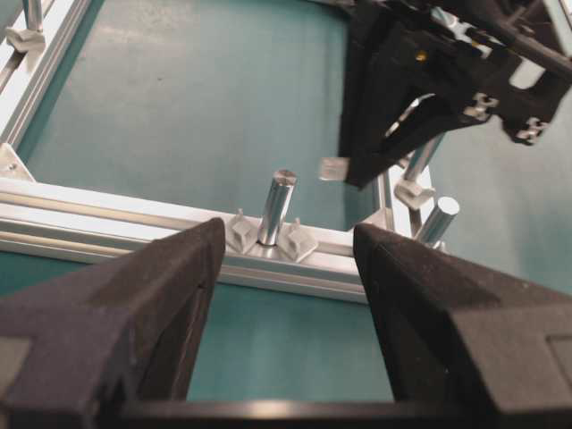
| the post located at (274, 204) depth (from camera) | 30 cm. |
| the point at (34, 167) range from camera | 36 cm. |
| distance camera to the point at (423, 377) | 11 cm. |
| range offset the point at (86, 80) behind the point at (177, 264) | 32 cm. |
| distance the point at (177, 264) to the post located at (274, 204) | 20 cm. |
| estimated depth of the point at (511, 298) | 8 cm. |
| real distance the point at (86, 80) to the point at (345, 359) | 27 cm. |
